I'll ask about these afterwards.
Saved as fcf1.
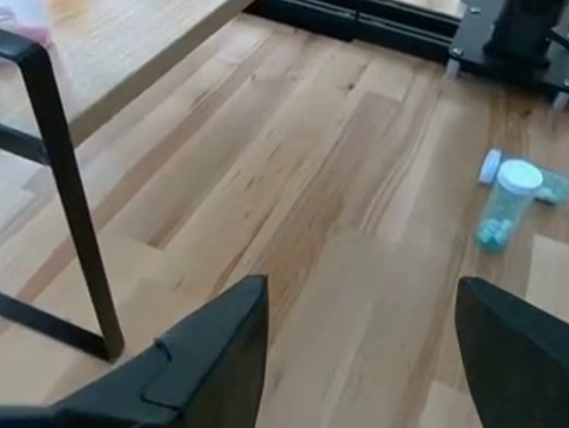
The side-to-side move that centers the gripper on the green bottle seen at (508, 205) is 0.107 meters right.
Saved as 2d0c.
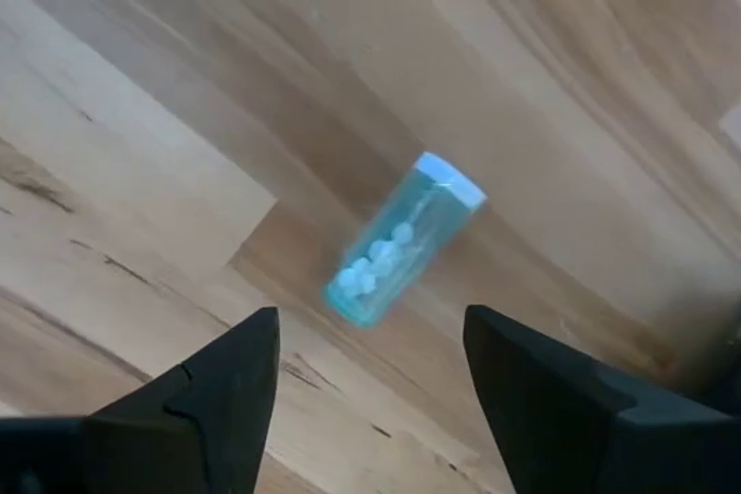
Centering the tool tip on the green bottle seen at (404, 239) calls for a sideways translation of 0.014 meters right.
